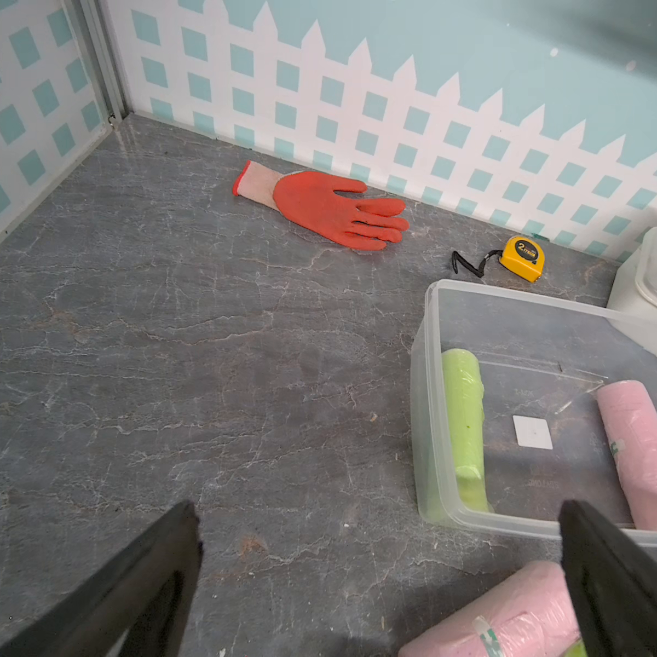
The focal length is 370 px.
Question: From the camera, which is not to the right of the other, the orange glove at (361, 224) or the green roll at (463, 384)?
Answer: The orange glove

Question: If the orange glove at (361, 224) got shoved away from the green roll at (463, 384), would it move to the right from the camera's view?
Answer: No

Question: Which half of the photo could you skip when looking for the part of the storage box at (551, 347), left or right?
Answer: Left

